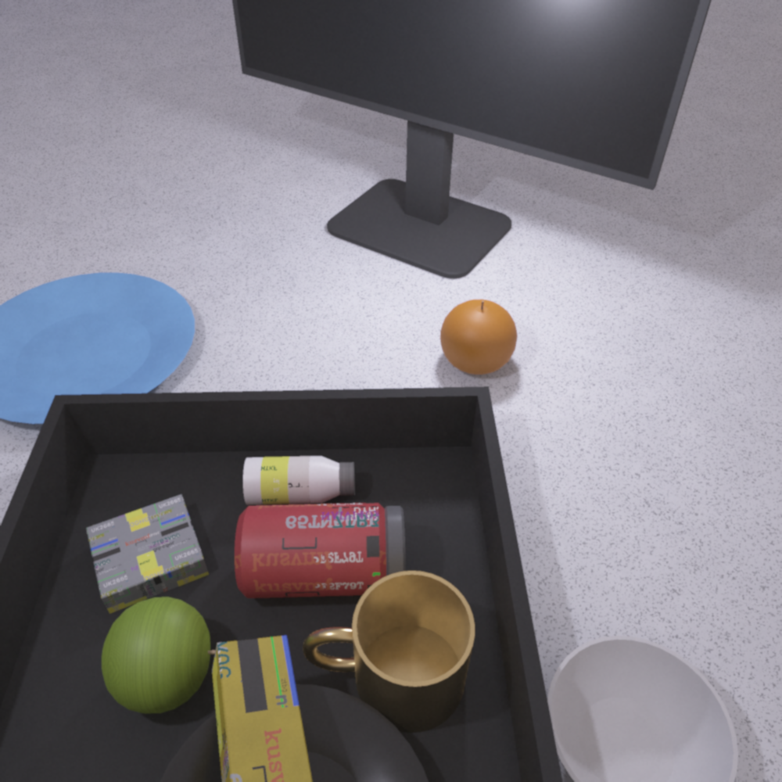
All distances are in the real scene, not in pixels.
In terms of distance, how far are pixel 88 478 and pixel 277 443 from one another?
18.0cm

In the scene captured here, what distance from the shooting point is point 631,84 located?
2.355 feet

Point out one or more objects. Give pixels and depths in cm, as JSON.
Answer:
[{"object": "monitor", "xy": [484, 89], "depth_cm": 80.8}, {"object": "box", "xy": [145, 553], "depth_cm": 58.7}]

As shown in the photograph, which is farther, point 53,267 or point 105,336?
point 53,267

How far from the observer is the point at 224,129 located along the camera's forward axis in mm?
1200

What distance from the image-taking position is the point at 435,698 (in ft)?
1.558

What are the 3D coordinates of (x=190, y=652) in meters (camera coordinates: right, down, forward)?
(-0.139, 0.181, 0.490)

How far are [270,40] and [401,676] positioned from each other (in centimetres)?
79.9

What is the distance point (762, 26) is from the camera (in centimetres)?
158.0

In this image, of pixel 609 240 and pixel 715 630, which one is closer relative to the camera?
pixel 715 630

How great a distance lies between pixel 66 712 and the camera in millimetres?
521

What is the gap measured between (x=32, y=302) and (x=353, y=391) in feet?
1.450

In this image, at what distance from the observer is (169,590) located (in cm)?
59.1

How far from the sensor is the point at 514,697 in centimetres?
50.9

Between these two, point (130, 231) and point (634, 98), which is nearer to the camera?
point (634, 98)

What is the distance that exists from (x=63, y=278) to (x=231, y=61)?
76.3cm

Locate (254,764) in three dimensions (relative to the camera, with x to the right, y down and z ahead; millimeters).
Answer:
(-79, 217, 411)

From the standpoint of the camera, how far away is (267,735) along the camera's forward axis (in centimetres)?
42.5
